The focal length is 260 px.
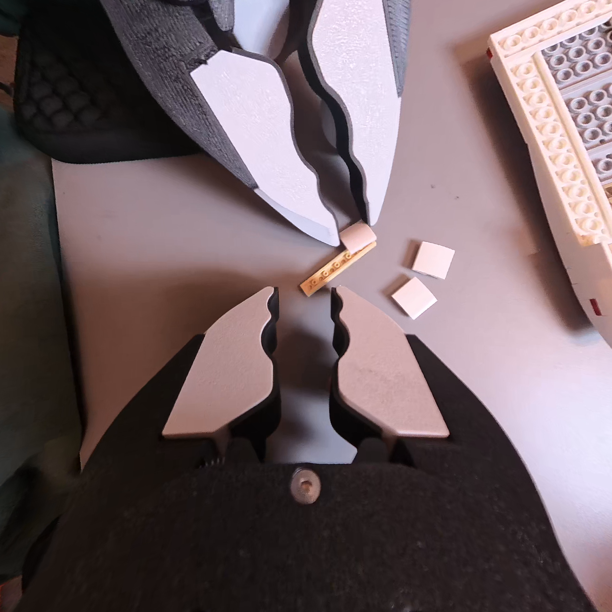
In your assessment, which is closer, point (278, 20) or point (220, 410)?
point (220, 410)

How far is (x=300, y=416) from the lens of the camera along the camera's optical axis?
0.15 metres

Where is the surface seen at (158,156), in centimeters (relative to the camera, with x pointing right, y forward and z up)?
(-10.1, 17.5, 10.2)

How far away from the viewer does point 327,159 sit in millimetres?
154

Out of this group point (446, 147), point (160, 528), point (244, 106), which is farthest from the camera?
point (446, 147)

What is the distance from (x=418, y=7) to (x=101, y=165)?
227mm

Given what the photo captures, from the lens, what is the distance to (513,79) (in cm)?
12.5

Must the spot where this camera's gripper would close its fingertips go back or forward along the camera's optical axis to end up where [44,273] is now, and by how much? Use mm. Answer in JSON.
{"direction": "forward", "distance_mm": 25}

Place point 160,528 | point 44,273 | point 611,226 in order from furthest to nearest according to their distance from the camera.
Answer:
point 44,273 > point 611,226 > point 160,528

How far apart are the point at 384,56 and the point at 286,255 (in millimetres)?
96

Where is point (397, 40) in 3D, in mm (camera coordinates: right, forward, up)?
(33, 91, 95)

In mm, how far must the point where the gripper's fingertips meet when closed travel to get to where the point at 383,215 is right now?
62

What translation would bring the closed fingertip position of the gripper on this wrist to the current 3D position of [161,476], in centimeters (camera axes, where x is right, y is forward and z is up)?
(-3.0, -9.0, -4.5)

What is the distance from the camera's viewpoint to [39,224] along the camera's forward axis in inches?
6.95

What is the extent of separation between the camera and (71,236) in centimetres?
18.8

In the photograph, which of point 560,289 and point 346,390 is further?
point 560,289

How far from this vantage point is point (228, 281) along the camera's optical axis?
0.536 feet

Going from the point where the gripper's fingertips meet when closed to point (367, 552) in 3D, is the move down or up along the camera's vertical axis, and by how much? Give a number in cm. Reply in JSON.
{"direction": "down", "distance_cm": 4.8}

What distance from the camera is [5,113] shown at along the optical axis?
0.605 feet

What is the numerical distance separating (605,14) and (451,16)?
0.07 meters

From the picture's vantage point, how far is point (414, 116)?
14.6cm

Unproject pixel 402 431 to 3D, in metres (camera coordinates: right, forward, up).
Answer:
(0.024, 0.063, -0.031)

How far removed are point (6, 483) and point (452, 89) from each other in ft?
1.12

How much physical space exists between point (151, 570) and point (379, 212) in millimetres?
146

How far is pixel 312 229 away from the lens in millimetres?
132

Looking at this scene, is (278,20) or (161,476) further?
(278,20)

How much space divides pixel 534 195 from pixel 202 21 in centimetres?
16.3
